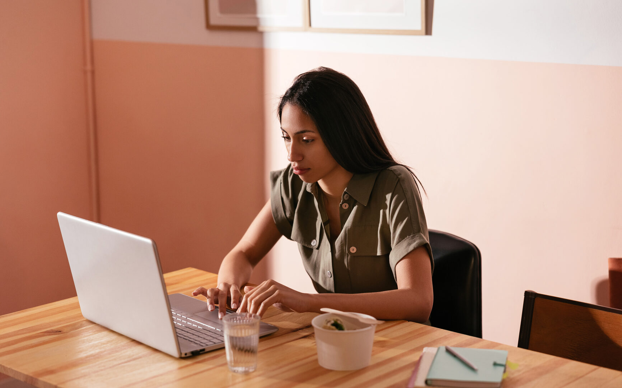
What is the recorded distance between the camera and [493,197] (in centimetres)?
209

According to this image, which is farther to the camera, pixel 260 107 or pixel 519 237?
pixel 260 107

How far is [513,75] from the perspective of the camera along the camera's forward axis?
200 cm

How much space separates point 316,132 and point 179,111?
4.86 feet

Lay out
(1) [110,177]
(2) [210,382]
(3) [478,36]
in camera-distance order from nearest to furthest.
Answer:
(2) [210,382], (3) [478,36], (1) [110,177]

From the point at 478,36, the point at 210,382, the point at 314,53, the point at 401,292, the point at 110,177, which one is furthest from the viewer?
the point at 110,177

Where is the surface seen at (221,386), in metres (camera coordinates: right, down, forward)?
(-0.15, 0.32, 1.03)

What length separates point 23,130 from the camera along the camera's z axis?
282cm

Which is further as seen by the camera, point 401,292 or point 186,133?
point 186,133

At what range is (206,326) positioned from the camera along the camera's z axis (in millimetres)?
1306

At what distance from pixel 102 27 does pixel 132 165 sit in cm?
68

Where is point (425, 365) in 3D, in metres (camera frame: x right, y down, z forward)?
(0.20, 0.30, 1.07)

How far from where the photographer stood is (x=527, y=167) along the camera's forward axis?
201 centimetres

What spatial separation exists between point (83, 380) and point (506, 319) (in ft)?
4.94

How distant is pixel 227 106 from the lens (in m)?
2.79

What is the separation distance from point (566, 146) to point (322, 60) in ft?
3.30

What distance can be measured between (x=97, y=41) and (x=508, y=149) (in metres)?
2.05

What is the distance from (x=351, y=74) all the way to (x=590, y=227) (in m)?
1.02

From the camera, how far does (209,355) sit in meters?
1.16

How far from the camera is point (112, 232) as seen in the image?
3.73 ft

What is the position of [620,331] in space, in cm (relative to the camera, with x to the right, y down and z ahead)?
(63, 28, 127)

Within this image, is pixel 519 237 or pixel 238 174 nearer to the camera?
pixel 519 237

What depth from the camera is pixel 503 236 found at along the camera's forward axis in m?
2.09
